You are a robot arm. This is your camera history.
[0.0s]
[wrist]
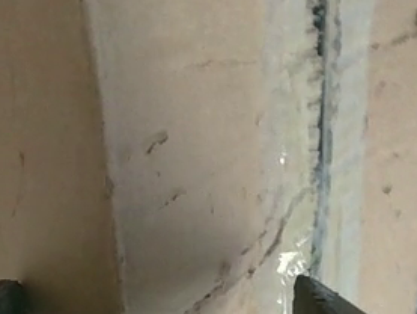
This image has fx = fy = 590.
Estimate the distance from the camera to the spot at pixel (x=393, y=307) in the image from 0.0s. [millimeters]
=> 234 mm
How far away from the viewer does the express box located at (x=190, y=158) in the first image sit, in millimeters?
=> 121 mm
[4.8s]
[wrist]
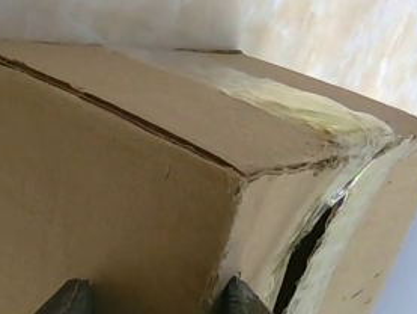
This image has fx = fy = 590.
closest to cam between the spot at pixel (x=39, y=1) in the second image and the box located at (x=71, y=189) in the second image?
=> The box located at (x=71, y=189) in the second image
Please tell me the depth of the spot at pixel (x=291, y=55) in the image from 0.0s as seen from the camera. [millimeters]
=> 142 mm
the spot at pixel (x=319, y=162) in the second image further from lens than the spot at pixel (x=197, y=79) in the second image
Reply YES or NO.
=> NO
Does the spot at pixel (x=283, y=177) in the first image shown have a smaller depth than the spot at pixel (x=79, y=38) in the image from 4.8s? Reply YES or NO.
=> YES
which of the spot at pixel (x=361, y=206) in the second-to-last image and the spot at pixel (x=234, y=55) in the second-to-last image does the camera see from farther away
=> The spot at pixel (x=361, y=206) in the second-to-last image
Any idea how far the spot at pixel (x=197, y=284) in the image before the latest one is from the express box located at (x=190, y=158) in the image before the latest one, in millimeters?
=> 31 mm
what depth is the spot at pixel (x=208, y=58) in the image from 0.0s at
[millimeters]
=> 119 mm
